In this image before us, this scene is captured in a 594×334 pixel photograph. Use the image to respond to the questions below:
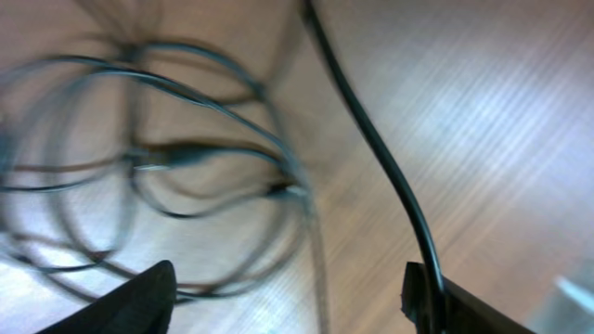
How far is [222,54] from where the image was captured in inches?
7.30

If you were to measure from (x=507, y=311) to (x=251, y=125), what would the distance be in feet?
1.092

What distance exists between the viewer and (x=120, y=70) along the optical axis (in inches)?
6.95

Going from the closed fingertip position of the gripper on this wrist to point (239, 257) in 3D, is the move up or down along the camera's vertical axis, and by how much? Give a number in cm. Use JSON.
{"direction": "down", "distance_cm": 3.5}

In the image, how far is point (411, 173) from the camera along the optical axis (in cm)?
24.0

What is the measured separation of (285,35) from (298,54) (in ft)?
0.045

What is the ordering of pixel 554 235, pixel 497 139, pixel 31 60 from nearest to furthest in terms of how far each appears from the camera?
pixel 31 60 < pixel 497 139 < pixel 554 235

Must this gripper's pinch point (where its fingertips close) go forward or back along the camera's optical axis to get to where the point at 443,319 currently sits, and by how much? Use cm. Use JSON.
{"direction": "back", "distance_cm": 2.1}

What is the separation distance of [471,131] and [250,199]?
0.600 ft

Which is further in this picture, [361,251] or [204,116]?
[361,251]

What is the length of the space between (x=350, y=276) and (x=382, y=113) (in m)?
0.140

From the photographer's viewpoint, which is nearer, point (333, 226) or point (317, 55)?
point (317, 55)

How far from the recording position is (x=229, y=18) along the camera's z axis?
0.592 feet

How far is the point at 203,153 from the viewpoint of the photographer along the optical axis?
0.659ft

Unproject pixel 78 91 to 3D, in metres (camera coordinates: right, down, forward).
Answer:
(-0.127, -0.044, 0.175)

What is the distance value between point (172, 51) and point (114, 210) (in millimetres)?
111

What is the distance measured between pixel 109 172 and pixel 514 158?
31.5 cm

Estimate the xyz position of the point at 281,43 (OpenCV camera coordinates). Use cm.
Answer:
(-0.8, -7.8, 19.1)

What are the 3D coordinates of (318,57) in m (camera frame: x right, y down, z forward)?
(0.016, -0.072, 0.198)

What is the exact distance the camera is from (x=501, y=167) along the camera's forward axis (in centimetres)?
25.7

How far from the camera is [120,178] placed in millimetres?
194

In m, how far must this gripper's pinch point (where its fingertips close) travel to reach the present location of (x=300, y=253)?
0.149

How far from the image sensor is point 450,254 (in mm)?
275

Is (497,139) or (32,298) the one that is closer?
(32,298)

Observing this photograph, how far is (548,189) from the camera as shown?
0.909ft

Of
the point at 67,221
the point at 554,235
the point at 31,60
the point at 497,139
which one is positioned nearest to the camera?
the point at 31,60

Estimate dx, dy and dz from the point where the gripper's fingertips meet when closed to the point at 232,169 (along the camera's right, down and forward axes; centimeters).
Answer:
(-4.2, -3.3, 11.3)
